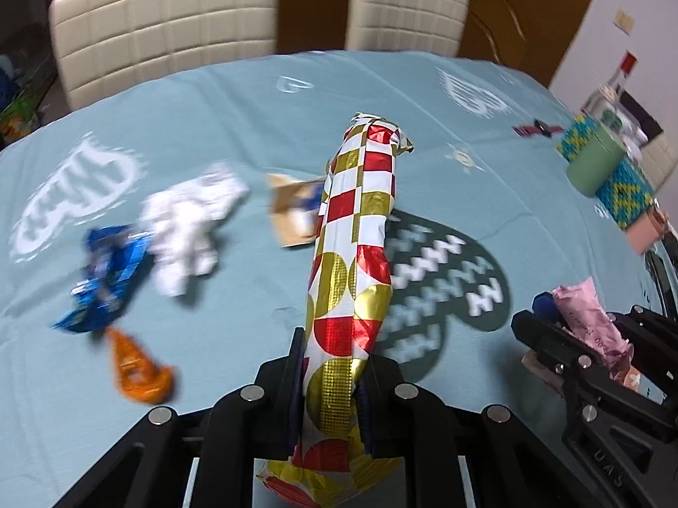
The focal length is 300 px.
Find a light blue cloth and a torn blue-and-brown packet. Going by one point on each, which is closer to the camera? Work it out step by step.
Light blue cloth: pixel (500, 200), depth: about 28.0 cm
Torn blue-and-brown packet: pixel (294, 210), depth: about 22.3 cm
Comparison: 22.3 < 28.0
Closer to the camera: torn blue-and-brown packet
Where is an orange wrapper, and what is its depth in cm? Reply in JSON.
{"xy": [139, 367], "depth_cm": 14.2}
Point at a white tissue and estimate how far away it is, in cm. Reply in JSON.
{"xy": [191, 225], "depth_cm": 17.3}
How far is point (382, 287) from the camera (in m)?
0.098
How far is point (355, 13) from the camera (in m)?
0.495
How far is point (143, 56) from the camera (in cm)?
34.5
